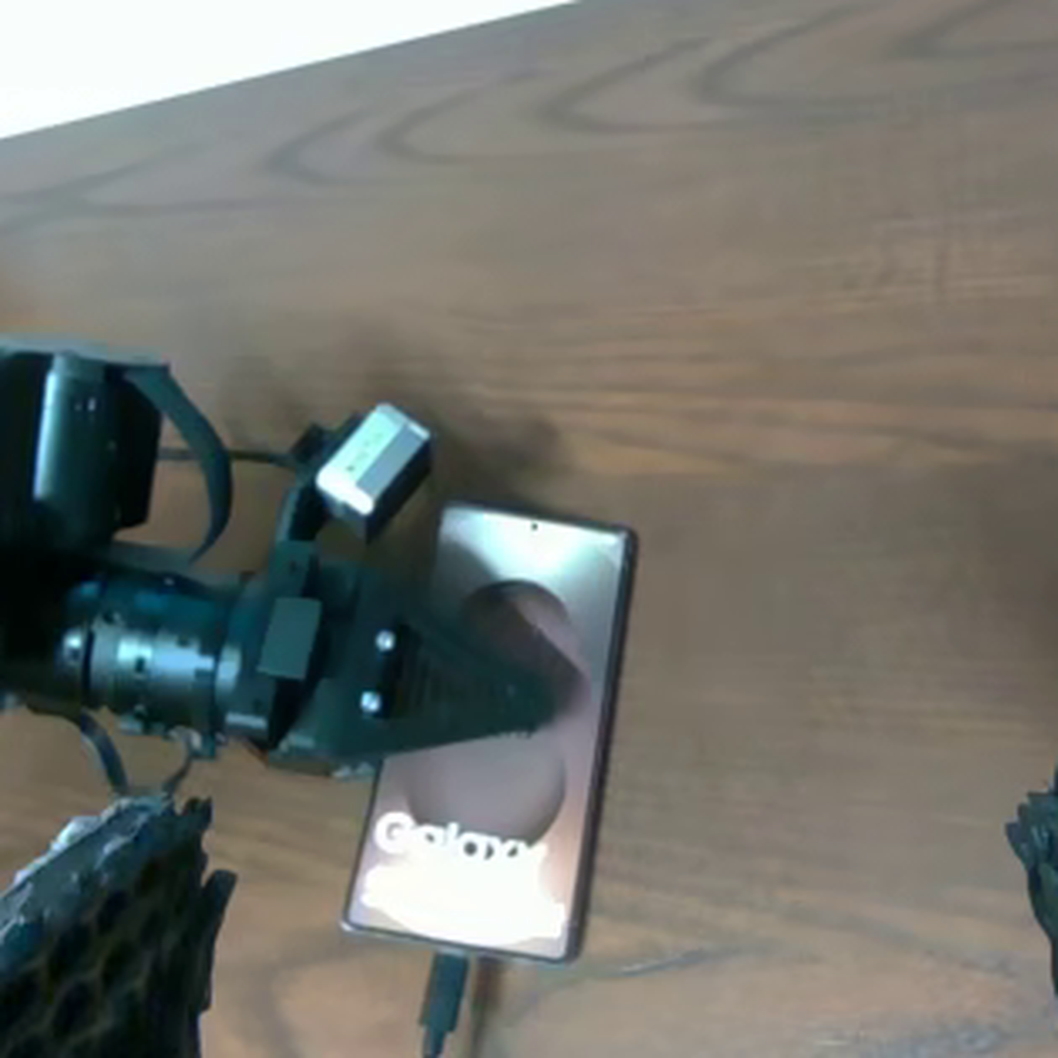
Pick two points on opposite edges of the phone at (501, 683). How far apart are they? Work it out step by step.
Physical size ≈ 16.1 cm
Edges: (459, 945), (529, 514)
Size in pixels = √((529 - 459)² + (945 - 514)²) = 437 px
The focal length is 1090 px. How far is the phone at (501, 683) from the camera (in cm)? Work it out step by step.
Depth = focal length · physical size / size in pixels = 1090 · 16.1 / 437 = 40.2 cm
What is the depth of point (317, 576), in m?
0.344
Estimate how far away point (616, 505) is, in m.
0.456
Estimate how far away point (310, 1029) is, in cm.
38.1
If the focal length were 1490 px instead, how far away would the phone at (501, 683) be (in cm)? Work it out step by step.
Depth = focal length · physical size / size in pixels = 1490 · 16.1 / 437 = 54.9 cm
